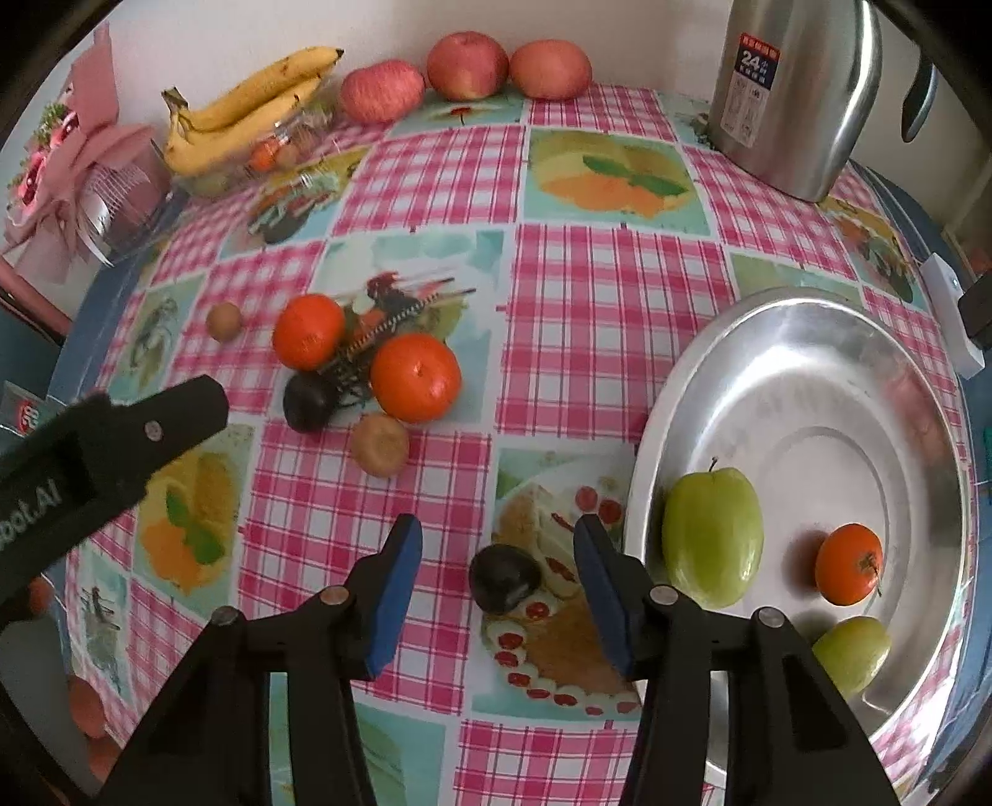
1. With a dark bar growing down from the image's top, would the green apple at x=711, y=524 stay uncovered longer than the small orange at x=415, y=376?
Yes.
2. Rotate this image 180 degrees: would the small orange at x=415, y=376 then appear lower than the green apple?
Yes.
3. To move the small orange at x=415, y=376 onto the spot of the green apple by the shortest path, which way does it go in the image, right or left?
Right.
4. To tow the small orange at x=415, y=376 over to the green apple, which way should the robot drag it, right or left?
Right.
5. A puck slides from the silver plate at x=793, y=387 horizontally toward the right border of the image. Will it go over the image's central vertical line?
No.
